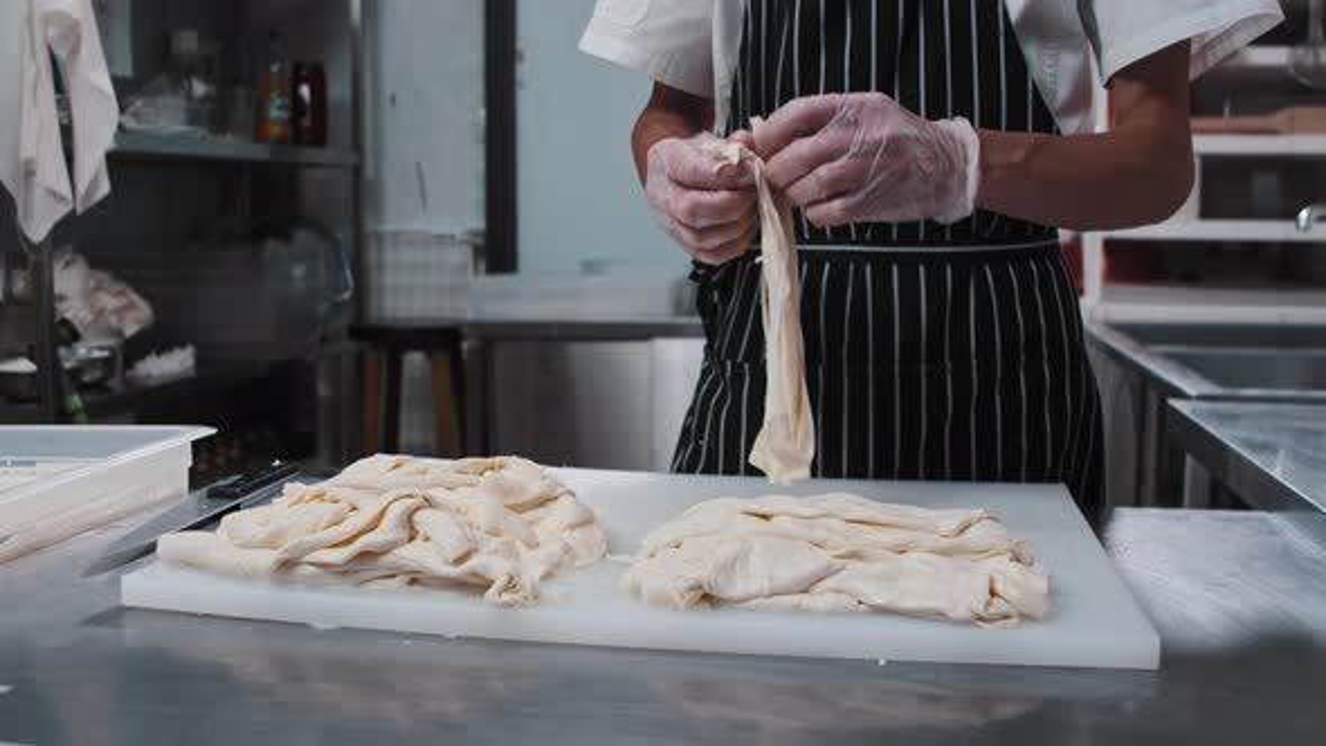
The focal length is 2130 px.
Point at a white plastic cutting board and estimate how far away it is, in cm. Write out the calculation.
Location: (724, 632)
Opposite edges: (122, 596), (1129, 596)
Apparent span = 1129 − 122 = 1007 px
Actual span ≈ 65.3 cm
Depth = focal length × actual span ÷ apparent span = 2130 × 65.3 ÷ 1007 = 138.1 cm
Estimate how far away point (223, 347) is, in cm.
365.3
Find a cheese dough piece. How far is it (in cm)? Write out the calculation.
Location: (410, 529)
Opposite edges: (158, 542), (598, 524)
Apparent span = √((598 − 158)² + (542 − 524)²) = 440 px
Actual span ≈ 30.3 cm
Depth = focal length × actual span ÷ apparent span = 2130 × 30.3 ÷ 440 = 146.7 cm
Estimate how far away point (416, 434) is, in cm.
416.6
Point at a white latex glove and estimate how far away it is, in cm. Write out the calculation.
Location: (870, 160)
Opposite edges: (756, 142), (978, 176)
Apparent span = √((978 − 756)² + (176 − 142)²) = 225 px
Actual span ≈ 16.7 cm
Depth = focal length × actual span ÷ apparent span = 2130 × 16.7 ÷ 225 = 158.1 cm
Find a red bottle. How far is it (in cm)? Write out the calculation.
Location: (309, 104)
Opposite edges: (309, 64), (311, 144)
Apparent span = √((311 − 309)² + (144 − 64)²) = 80 px
Actual span ≈ 15.3 cm
Depth = focal length × actual span ÷ apparent span = 2130 × 15.3 ÷ 80 = 407.4 cm
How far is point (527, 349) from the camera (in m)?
3.618
